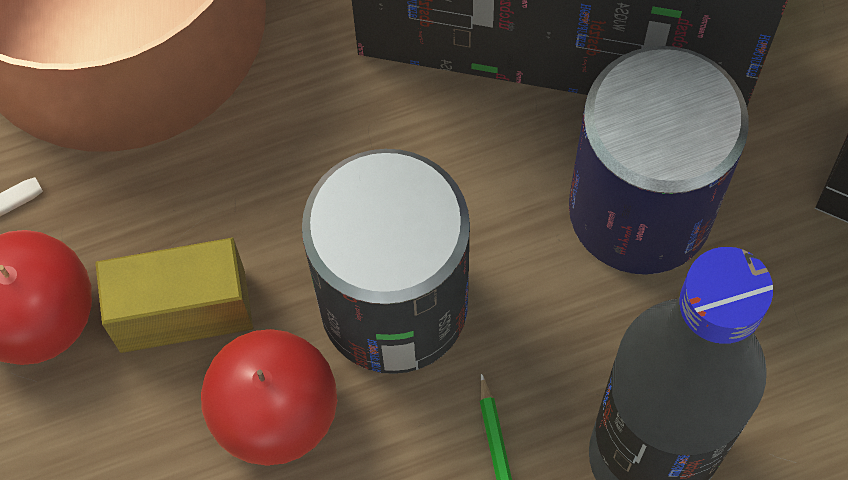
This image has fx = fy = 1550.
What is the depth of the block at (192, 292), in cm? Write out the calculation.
Actual size ≈ 7.0 cm
Edges: (100, 308), (246, 283)
Size in the image = √((246 - 100)² + (308 - 283)²) = 148 px
Distance from the camera = focal length · actual size / size in the image = 1550 · 7.0 / 148 = 73.3 cm
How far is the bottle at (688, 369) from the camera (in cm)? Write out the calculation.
Actual size ≈ 5.8 cm
Edges: (619, 348), (762, 393)
Size in the image = √((762 - 619)² + (393 - 348)²) = 150 px
Distance from the camera = focal length · actual size / size in the image = 1550 · 5.8 / 150 = 59.9 cm
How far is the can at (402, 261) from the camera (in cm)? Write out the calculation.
Actual size ≈ 7.1 cm
Edges: (308, 261), (468, 261)
Size in the image = 468 - 308 = 160 px
Distance from the camera = focal length · actual size / size in the image = 1550 · 7.1 / 160 = 68.8 cm
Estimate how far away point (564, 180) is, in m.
0.81
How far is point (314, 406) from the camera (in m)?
0.71
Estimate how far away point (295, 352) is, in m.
0.72
